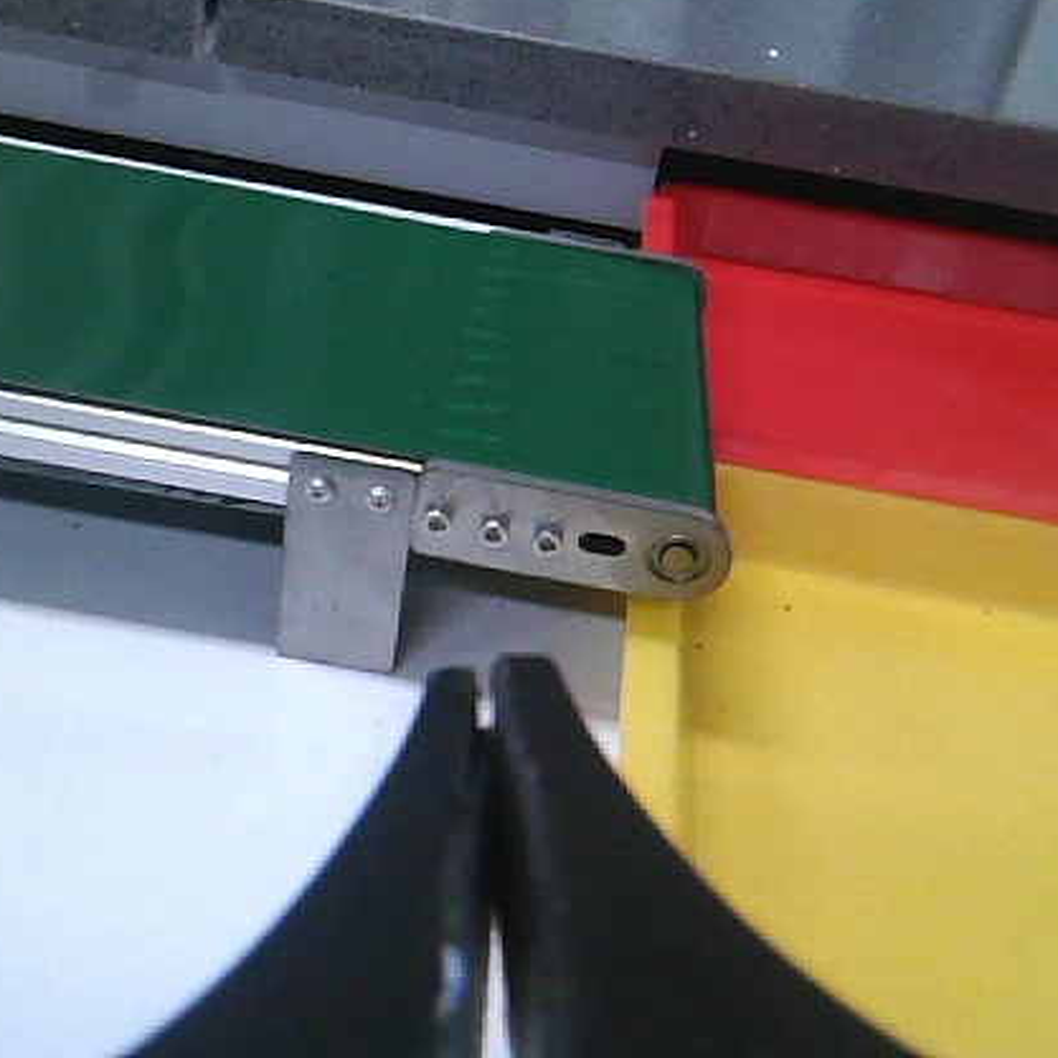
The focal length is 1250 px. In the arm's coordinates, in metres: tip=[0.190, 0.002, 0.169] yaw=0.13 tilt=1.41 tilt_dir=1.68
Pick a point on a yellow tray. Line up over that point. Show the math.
Yellow tray: pixel (978, 754)
Where the gripper would land: below the picture
Error right in the picture ~ 0.151 m
Error up in the picture ~ 0.174 m
Picture right, in the arm's axes = (cos(yaw), sin(yaw)) = (cos(0.13), sin(0.13)) = (0.992, 0.130)
Picture up, in the arm's axes = (-sin(yaw), cos(yaw)) = (-0.130, 0.992)
Move = error right * picture right + error up * picture up = 0.151 * (0.992, 0.130) + 0.174 * (-0.130, 0.992) = (0.127, 0.192) m
Target = tip + move = (0.190, 0.002) + (0.127, 0.192) = (0.317, 0.194) m
Length of the move = sqrt(0.127**2 + 0.192**2) = 0.230 m
Lined up already (within 0.02 m)? 0.230 >= 0.02, so no
